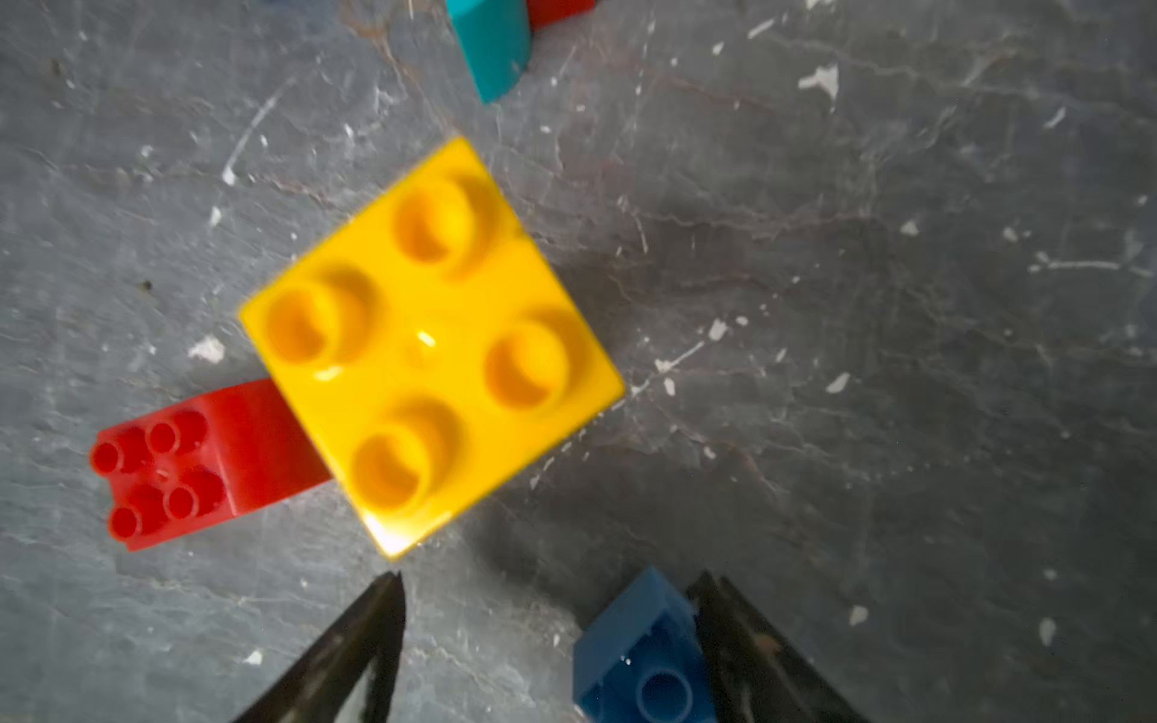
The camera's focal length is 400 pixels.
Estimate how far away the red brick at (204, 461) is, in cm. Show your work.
Actual span: about 3.1 cm
Opposite edges: (183, 402), (226, 521)
Span in pixels = sqrt((226 - 183)^2 + (521 - 402)^2) = 127 px
Depth = focal length * actual span / span in pixels = 400 * 3.1 / 127 = 9.8 cm
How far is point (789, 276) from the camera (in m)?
0.115
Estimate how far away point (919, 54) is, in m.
0.112
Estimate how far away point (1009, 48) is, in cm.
11.1
